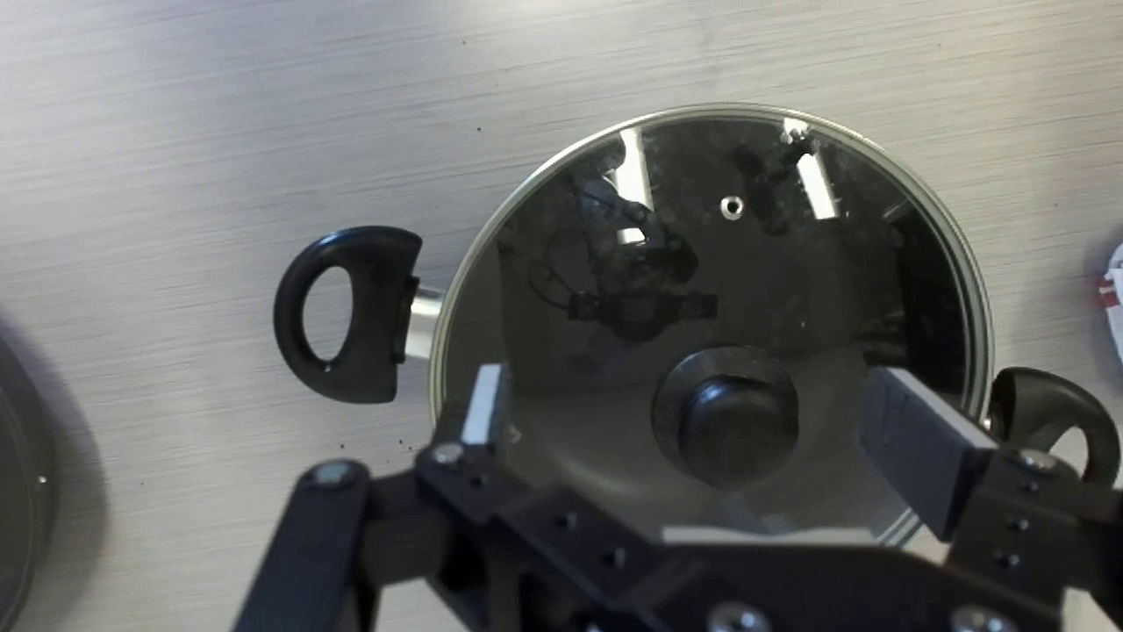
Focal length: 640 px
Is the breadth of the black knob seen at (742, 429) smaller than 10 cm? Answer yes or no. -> yes
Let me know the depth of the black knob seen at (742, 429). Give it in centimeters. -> 25.5
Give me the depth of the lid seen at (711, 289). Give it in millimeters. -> 281
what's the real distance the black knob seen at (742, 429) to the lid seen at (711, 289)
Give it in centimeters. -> 6.3
